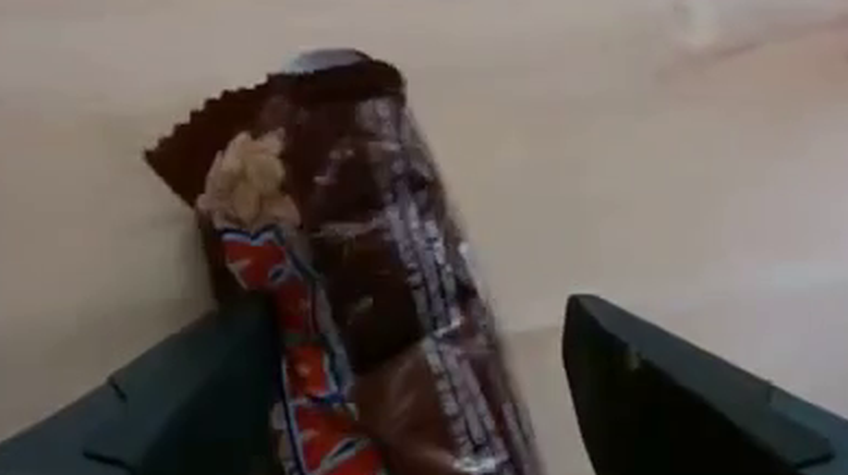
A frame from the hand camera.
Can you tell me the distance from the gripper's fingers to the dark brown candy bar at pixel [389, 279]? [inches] I'd put it at 0.8 inches.
